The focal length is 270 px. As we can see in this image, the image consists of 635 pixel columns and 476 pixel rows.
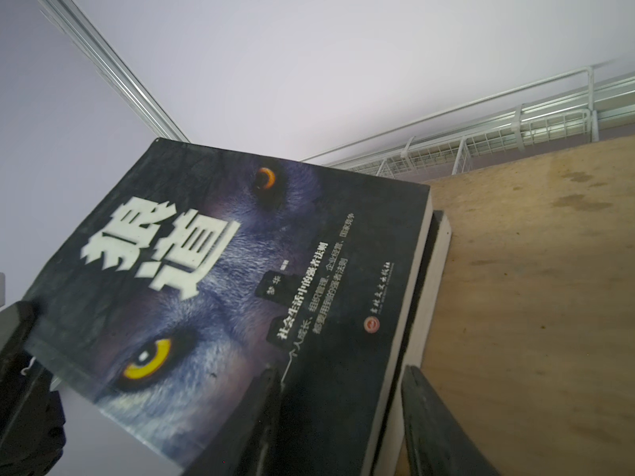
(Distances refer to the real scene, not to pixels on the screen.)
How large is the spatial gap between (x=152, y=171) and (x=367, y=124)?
286 millimetres

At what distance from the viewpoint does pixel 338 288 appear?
0.379 ft

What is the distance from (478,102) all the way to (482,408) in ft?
0.96

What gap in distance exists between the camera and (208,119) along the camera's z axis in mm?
583

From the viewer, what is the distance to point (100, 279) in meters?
0.15

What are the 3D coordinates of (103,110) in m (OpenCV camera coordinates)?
(-0.465, -0.264, 0.619)

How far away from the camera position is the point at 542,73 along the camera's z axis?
0.23 m

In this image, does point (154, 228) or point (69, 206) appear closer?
point (154, 228)

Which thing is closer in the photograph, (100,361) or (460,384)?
(460,384)

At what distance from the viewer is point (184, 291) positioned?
13.4cm

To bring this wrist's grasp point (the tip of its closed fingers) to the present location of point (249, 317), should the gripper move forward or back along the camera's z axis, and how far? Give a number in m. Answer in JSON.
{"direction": "forward", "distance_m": 0.024}

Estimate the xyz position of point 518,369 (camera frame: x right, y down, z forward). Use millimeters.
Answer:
(77, 47, 96)

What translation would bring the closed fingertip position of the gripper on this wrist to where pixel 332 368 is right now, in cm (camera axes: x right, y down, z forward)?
(-0.1, -0.2, 0.7)

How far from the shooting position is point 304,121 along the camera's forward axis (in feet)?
1.42

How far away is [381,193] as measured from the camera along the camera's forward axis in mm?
131

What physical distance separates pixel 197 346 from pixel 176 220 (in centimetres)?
6.9

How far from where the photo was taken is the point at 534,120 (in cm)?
24.0

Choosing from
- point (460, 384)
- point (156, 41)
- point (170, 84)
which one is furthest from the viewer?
point (170, 84)

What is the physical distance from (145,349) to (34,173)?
25.56 inches

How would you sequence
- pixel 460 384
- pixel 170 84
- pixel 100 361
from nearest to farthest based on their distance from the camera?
pixel 460 384
pixel 100 361
pixel 170 84

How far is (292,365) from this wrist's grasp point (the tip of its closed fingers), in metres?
0.02

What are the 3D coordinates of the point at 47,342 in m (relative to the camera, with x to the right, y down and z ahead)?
(-0.135, 0.049, 0.148)

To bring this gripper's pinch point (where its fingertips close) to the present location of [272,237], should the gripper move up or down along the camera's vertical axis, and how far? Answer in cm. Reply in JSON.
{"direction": "up", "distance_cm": 4.8}

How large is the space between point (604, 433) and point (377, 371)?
0.07 meters

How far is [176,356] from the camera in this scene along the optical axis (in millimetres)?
121

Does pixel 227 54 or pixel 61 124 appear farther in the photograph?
pixel 61 124

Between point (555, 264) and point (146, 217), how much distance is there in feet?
0.70
